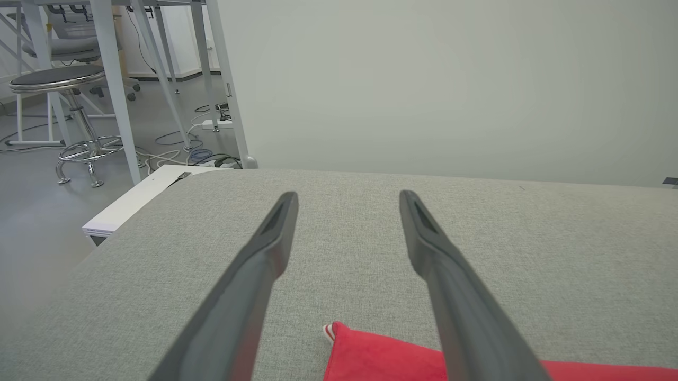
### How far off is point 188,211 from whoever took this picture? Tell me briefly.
387 millimeters or so.

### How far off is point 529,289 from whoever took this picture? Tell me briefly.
261 millimeters or so.

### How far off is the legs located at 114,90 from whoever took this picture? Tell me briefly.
870 millimeters or so.

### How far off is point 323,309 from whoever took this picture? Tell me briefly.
249 millimeters or so.

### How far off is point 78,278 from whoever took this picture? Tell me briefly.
290 millimeters or so.

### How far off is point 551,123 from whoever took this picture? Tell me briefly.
588 millimeters or so.

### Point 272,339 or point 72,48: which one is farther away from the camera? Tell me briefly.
It's point 72,48.

